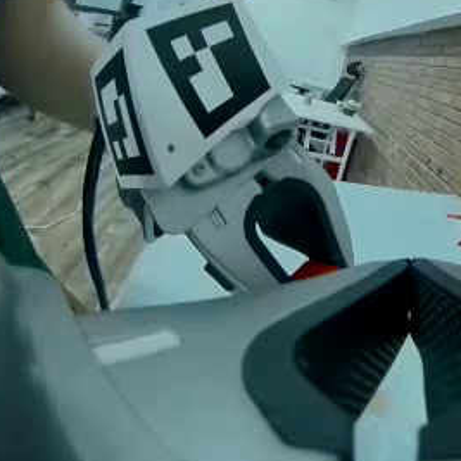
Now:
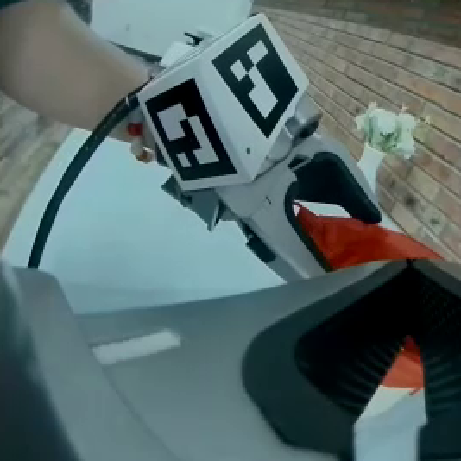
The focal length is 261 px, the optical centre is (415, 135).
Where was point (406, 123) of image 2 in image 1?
out of view
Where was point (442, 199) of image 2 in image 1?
out of view
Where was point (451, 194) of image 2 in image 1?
out of view
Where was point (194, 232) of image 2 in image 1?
hidden
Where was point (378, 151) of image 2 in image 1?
out of view
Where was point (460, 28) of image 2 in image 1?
out of view
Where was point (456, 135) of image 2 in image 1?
out of view
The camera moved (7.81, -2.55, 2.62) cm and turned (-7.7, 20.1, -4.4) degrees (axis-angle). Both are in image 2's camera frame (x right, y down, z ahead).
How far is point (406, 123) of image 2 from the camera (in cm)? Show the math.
Same point in image 1: out of view, so can't triangulate
Depth by eye ≈ 63.3 cm
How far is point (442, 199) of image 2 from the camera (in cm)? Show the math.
Same point in image 1: out of view, so can't triangulate
Depth by eye ≈ 66.0 cm
